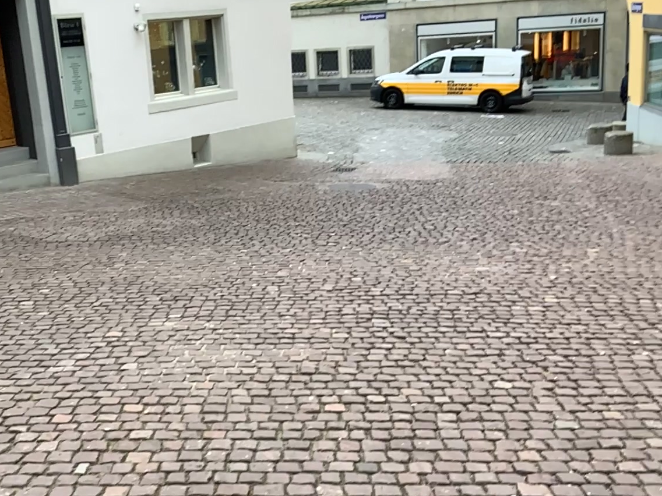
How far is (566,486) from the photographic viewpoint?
3418mm

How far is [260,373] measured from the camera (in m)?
4.81

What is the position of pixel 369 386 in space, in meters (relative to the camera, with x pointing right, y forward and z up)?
(0.19, 4.56, -0.68)

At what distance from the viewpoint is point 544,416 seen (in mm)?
4128

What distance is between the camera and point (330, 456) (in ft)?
12.1

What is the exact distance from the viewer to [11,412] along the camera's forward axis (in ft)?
13.8

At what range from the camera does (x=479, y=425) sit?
4031 mm

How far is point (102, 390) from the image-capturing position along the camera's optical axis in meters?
4.53

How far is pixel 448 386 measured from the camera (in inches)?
179

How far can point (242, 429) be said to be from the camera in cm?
398

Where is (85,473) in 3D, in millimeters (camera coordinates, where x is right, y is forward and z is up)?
(-944, 3502, -871)
